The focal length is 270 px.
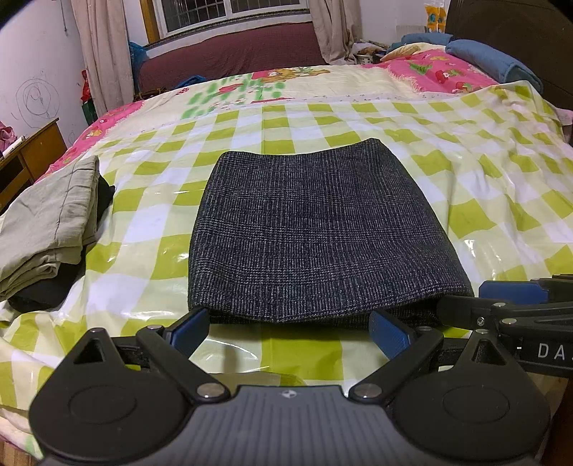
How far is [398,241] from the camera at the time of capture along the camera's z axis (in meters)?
0.208

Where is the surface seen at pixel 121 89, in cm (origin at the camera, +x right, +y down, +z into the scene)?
(-140.6, -136.2, 165.1)

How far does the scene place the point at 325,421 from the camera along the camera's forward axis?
4.9cm

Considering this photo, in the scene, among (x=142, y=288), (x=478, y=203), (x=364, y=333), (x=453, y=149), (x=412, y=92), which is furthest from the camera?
(x=412, y=92)

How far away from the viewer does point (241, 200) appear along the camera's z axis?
0.223 metres

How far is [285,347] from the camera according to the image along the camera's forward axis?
6.64 inches

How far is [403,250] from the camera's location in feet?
0.653

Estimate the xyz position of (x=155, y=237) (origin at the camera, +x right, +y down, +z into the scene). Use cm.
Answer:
(-14.3, -1.3, 27.0)

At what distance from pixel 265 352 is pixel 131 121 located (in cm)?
95.7

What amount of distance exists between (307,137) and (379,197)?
23.3 centimetres

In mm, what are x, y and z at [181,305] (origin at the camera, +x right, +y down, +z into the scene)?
(-88, 47, 208)

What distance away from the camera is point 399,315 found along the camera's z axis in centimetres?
16.8

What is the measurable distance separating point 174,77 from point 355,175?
2207mm

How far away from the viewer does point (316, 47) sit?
1.640 m

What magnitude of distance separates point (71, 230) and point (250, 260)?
0.228m

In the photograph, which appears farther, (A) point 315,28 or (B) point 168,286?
(A) point 315,28

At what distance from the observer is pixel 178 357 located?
2.82 inches

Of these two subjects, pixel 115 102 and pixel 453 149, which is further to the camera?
pixel 115 102

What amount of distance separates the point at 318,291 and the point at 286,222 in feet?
0.223

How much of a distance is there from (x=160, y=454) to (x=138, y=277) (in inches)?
8.98

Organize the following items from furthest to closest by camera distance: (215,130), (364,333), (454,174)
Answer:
(215,130)
(454,174)
(364,333)

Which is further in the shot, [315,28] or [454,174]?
[315,28]

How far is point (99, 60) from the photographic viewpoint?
142.1 centimetres
